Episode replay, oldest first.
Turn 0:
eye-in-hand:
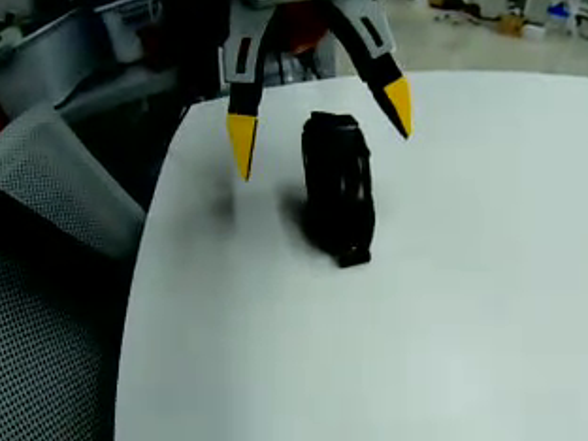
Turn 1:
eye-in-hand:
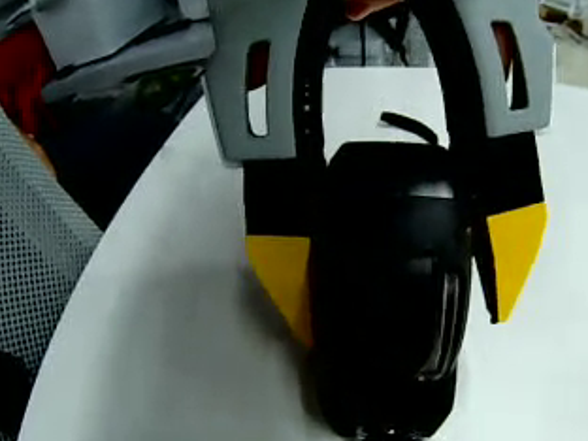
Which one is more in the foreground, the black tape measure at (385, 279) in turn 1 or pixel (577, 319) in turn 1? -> The black tape measure at (385, 279) in turn 1.
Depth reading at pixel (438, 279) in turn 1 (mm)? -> ~95 mm.
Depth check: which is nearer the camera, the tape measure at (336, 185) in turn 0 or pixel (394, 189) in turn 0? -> The tape measure at (336, 185) in turn 0.
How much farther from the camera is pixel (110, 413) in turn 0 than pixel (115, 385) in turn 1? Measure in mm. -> 80 mm.
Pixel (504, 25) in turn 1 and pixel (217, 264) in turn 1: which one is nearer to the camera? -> Pixel (504, 25) in turn 1.
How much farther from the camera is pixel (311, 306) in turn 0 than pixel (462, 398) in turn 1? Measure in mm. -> 126 mm.
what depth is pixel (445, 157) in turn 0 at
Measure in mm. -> ~380 mm.
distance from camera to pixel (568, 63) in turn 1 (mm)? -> ~2458 mm.
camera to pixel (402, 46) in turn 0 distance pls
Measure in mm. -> ~3018 mm.
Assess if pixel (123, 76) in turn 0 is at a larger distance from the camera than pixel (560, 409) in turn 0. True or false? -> True.
